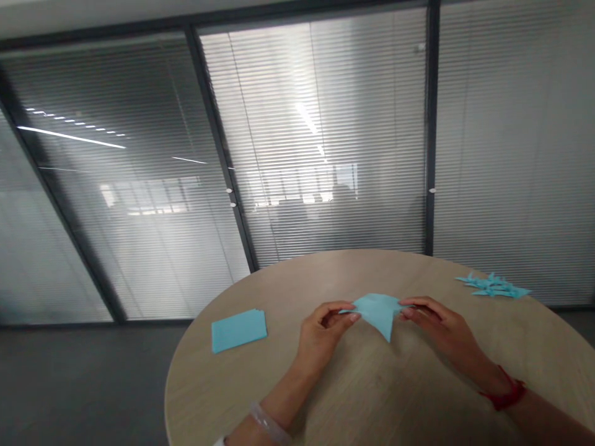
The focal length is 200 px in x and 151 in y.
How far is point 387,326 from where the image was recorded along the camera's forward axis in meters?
0.264

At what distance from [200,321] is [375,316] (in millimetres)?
446

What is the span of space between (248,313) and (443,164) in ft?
4.058

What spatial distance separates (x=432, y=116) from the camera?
89.5 cm

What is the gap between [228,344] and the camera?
430 millimetres

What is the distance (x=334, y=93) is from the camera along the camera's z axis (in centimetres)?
176.1

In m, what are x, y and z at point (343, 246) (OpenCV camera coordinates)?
(0.447, 0.303, 1.886)

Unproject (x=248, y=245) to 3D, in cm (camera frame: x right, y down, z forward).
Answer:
(-29.9, 19.3, 131.2)

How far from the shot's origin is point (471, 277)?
0.514 metres

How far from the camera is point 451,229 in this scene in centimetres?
102.0

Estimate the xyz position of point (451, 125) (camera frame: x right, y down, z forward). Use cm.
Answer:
(78.2, -66.5, 90.8)

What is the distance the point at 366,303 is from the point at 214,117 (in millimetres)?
1301

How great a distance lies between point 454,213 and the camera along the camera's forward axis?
100.9 cm

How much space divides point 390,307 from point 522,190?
4.286 feet

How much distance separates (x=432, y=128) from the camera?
90.8 cm

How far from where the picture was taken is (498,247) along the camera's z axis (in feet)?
3.177

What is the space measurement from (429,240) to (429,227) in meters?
0.110
